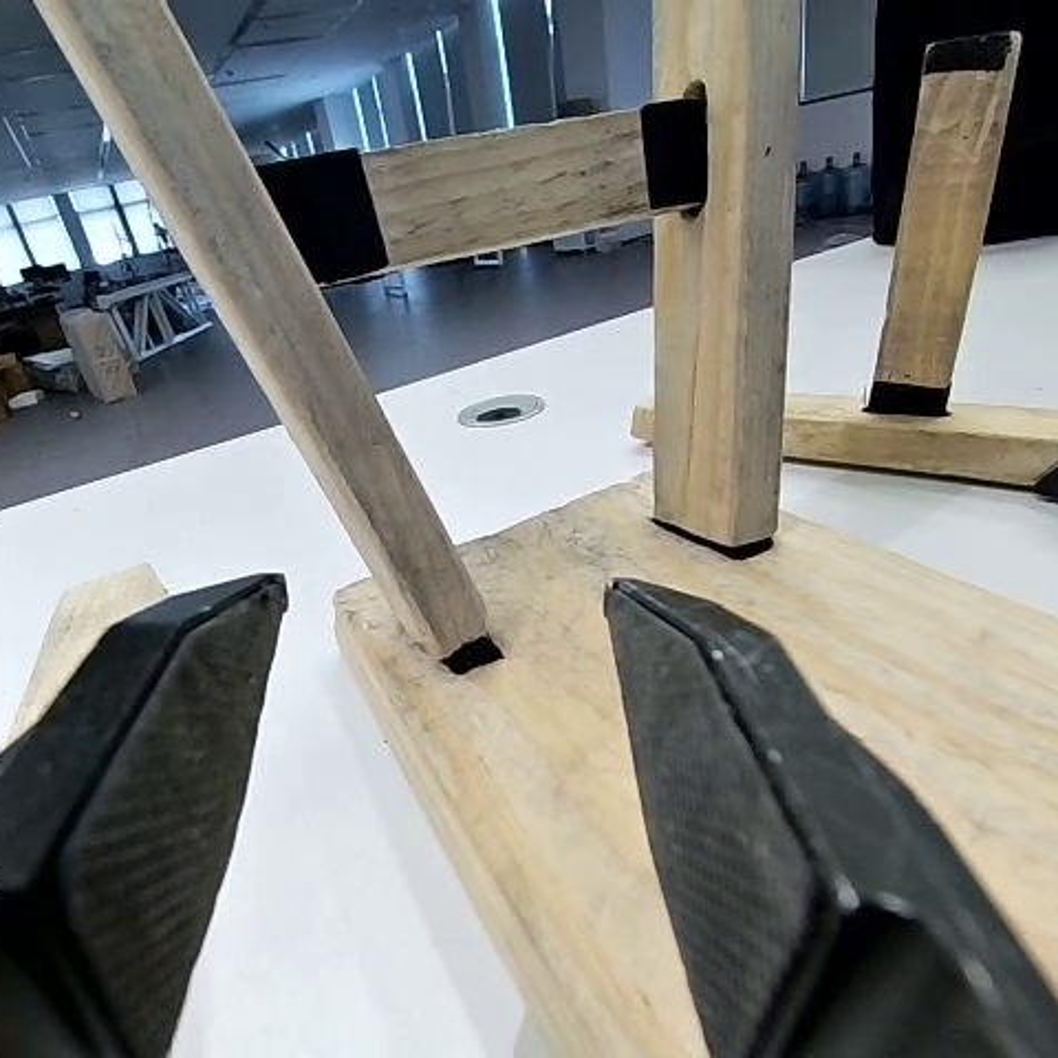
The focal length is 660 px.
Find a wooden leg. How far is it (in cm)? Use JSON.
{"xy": [131, 56], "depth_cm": 12.7}
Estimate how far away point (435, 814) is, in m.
0.150
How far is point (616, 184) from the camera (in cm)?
17.2
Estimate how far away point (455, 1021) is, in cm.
13.4
